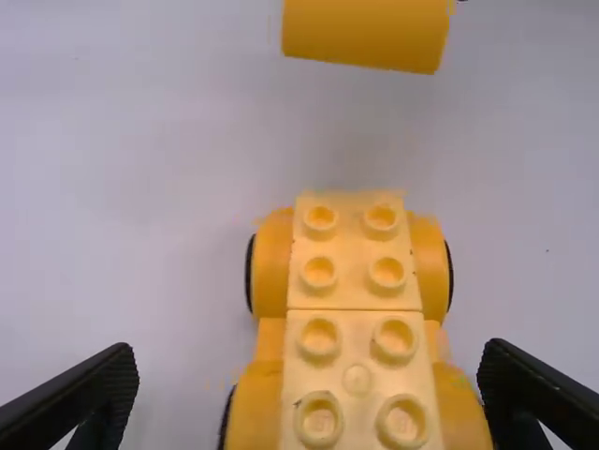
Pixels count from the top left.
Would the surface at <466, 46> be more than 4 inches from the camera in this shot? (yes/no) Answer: Yes
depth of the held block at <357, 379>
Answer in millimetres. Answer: 76 millimetres
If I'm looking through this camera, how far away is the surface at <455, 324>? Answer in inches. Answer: 4.8 inches
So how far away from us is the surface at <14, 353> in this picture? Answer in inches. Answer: 4.7 inches
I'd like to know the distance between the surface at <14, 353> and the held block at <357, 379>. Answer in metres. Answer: 0.117 metres
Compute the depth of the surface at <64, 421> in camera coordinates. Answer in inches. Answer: 2.7 inches
